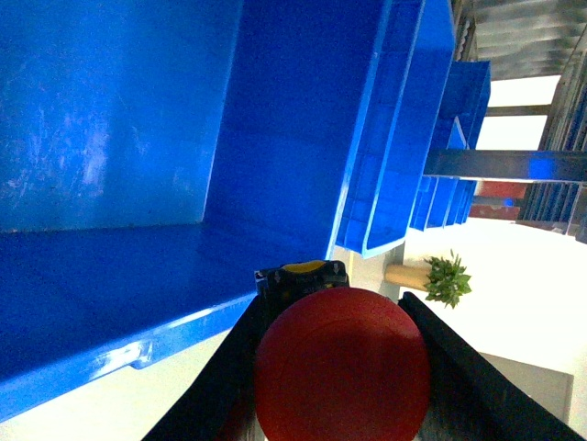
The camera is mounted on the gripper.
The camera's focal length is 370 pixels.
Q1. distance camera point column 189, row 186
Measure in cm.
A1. 41.8 centimetres

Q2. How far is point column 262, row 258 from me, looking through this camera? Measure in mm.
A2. 362 millimetres

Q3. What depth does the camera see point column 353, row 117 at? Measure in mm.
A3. 368 millimetres

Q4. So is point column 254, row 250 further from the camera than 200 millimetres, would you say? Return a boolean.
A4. True

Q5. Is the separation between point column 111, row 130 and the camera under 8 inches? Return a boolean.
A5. False

